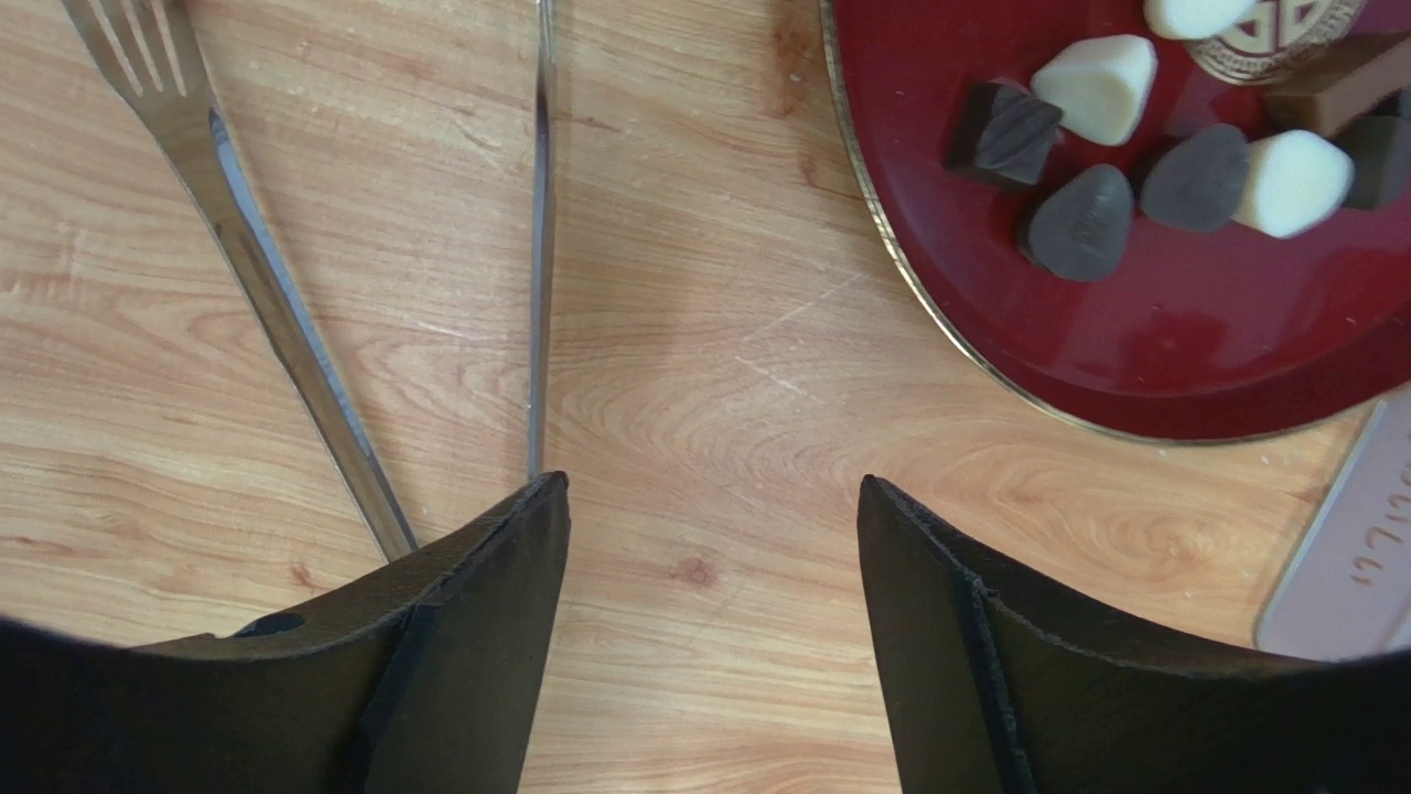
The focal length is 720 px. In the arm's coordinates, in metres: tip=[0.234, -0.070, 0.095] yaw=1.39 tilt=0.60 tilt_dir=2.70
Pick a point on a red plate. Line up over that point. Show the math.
Red plate: pixel (1241, 334)
Going straight down, the gripper lands at: (666, 381)
Error right in the picture ~ 0.211 m
Error up in the picture ~ 0.011 m
Picture right, in the arm's axes = (cos(yaw), sin(yaw)) = (cos(1.39), sin(1.39)) = (0.180, 0.984)
Picture up, in the arm's axes = (-sin(yaw), cos(yaw)) = (-0.984, 0.180)
Move = error right * picture right + error up * picture up = 0.211 * (0.180, 0.984) + 0.011 * (-0.984, 0.180) = (0.027, 0.210) m
New position = tip + move = (0.234, -0.070) + (0.027, 0.210) = (0.261, 0.140) m
Length of the move = sqrt(0.027**2 + 0.210**2) = 0.212 m
Lined up already (within 0.02 m)? 0.212 >= 0.02, so no
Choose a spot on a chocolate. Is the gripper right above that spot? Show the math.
Chocolate: pixel (1006, 125)
Going straight down, the gripper lands at: (666, 381)
Error right in the picture ~ 0.096 m
Error up in the picture ~ 0.079 m
Picture right, in the arm's axes = (cos(yaw), sin(yaw)) = (cos(1.39), sin(1.39)) = (0.180, 0.984)
Picture up, in the arm's axes = (-sin(yaw), cos(yaw)) = (-0.984, 0.180)
Move = error right * picture right + error up * picture up = 0.096 * (0.180, 0.984) + 0.079 * (-0.984, 0.180) = (-0.060, 0.109) m
New position = tip + move = (0.234, -0.070) + (-0.060, 0.109) = (0.174, 0.039) m
Length of the move = sqrt((-0.060)**2 + 0.109**2) = 0.124 m
Lined up (within 0.02 m)? 0.124 >= 0.02, so no
